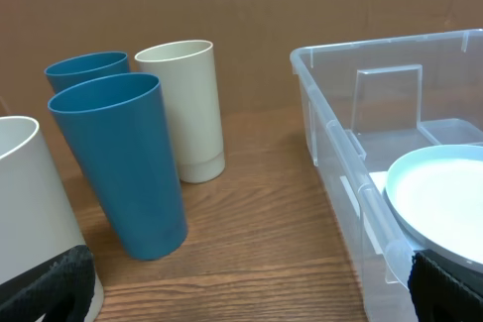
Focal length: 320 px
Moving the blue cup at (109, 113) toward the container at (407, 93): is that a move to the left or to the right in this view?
right
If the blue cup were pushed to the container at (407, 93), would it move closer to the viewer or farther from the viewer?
farther
